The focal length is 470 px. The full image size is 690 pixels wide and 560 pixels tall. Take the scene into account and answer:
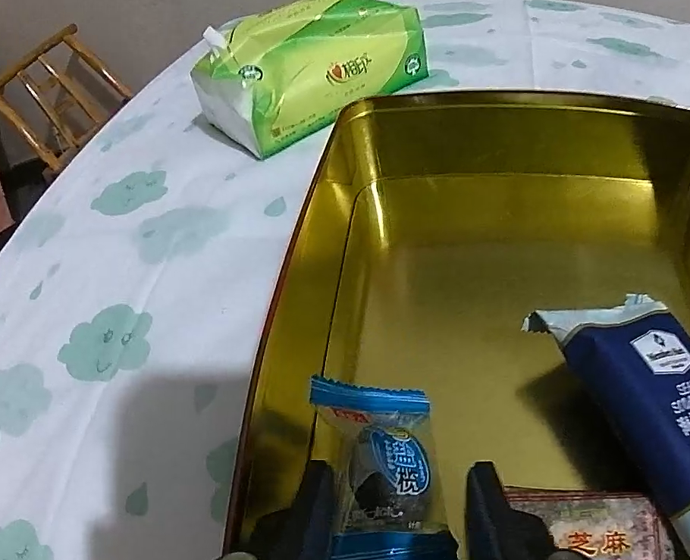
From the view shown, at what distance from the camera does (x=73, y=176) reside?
34.9 cm

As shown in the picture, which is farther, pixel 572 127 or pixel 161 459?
pixel 572 127

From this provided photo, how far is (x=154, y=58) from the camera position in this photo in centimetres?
132.3

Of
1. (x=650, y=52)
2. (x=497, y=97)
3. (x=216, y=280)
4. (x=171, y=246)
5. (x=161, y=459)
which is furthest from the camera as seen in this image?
(x=650, y=52)

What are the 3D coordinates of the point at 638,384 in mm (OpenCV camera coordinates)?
(79, 26, 105)

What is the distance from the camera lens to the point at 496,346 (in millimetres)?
161

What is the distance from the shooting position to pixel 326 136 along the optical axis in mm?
274

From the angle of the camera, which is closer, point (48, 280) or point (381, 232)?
point (381, 232)

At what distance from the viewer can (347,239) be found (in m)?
0.199

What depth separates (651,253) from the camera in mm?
172

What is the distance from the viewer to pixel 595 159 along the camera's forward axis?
0.642 feet

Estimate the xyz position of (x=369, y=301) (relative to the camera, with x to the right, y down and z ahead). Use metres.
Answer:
(0.010, 0.008, 0.186)

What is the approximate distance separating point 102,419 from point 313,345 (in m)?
0.107

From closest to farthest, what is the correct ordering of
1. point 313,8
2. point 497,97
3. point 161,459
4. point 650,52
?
point 161,459 → point 497,97 → point 313,8 → point 650,52

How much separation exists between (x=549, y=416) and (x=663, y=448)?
48mm

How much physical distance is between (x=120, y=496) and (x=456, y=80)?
31.0cm

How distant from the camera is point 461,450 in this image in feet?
0.455

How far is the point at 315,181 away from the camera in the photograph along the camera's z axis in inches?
6.37

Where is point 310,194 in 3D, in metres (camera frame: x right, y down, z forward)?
(-0.012, -0.029, 0.157)

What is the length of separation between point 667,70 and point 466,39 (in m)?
0.169

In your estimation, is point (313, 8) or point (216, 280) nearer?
point (216, 280)

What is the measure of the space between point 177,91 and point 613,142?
0.379m

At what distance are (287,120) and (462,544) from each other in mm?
232
